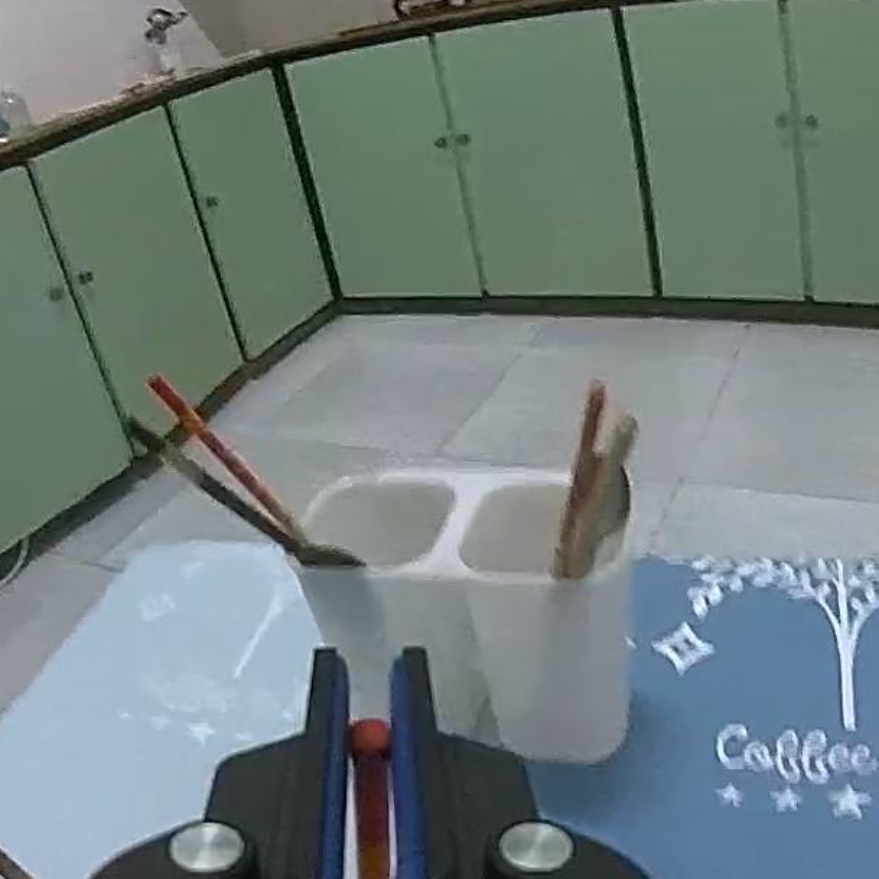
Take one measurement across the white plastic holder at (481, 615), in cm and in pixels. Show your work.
True size ≈ 13.8 cm
Opposite edges: (314, 613), (626, 616)
Size in pixels = √((626 - 314)² + (616 - 613)²) = 312 px
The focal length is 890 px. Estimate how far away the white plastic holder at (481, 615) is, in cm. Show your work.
Distance = focal length · true size / size in pixels = 890 · 13.8 / 312 = 39.4 cm
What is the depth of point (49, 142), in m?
1.627
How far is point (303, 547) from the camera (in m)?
0.384
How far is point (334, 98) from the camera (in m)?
2.158
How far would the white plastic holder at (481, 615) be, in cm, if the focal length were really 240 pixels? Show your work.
Distance = focal length · true size / size in pixels = 240 · 13.8 / 312 = 10.6 cm
